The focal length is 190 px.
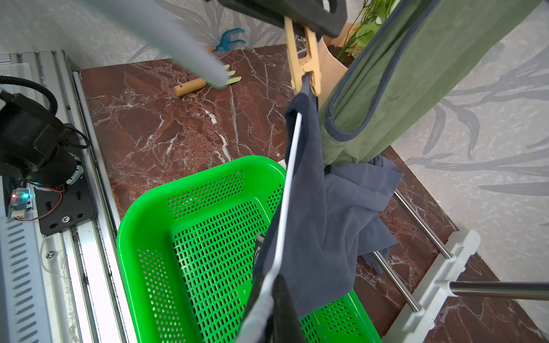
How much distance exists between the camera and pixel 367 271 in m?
0.410

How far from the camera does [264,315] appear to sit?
0.068 metres

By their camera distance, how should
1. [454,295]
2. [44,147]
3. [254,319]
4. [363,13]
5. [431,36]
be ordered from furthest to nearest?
[363,13] > [454,295] > [44,147] > [431,36] > [254,319]

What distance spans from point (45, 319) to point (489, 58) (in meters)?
0.884

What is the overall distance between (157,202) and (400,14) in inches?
13.81

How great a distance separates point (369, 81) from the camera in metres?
0.229

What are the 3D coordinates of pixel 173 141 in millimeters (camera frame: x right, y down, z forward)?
(-212, -65, 430)

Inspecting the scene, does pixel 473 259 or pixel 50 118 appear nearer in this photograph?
pixel 50 118

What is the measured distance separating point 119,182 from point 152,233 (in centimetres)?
14.2

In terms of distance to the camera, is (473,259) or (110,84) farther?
(473,259)

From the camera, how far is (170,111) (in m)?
0.462

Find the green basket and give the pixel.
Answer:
[142, 223]

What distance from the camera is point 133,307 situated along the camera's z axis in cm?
22.0

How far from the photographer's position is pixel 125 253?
242 mm

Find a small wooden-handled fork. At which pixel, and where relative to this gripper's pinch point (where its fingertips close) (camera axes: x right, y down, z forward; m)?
(190, 87), offset (-0.196, -0.250, 0.389)

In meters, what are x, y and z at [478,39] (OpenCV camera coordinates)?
(0.295, -0.175, 0.270)

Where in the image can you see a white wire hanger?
(288,192)

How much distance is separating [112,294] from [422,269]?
24.23 inches

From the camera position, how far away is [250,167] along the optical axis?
13.74 inches

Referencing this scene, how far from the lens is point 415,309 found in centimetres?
36.3
